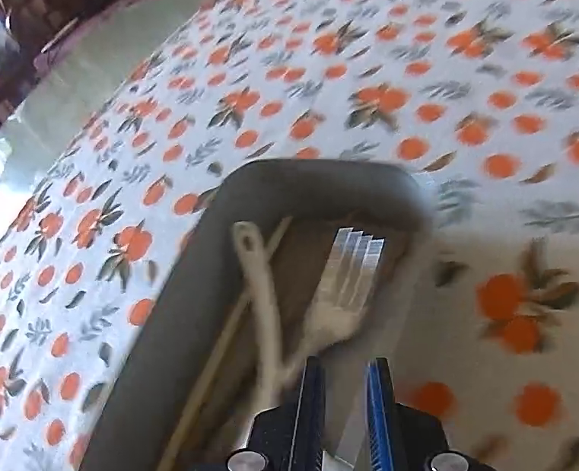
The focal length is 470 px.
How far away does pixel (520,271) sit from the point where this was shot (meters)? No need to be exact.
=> About 0.22 m from the camera.
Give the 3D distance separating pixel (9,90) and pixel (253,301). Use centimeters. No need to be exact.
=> About 177 cm.
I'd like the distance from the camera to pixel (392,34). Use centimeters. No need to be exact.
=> About 40 cm.
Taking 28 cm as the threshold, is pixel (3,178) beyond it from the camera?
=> Yes
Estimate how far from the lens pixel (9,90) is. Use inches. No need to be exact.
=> Roughly 60 in.
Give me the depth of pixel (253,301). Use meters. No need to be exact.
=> 0.25 m.
